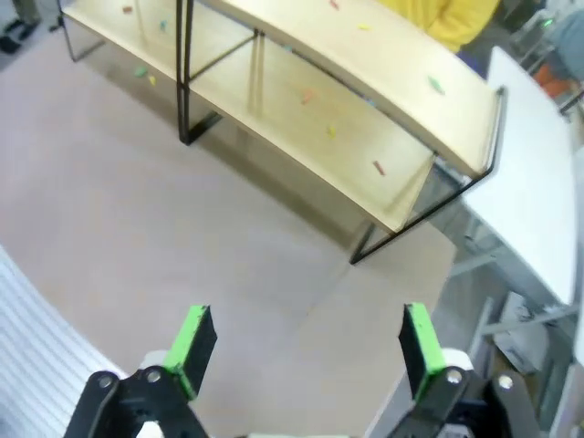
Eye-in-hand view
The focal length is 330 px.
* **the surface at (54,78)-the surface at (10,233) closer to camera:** The surface at (10,233)
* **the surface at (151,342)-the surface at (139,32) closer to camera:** The surface at (151,342)
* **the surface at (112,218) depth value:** 51.2 cm
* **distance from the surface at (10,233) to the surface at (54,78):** 41.9 cm
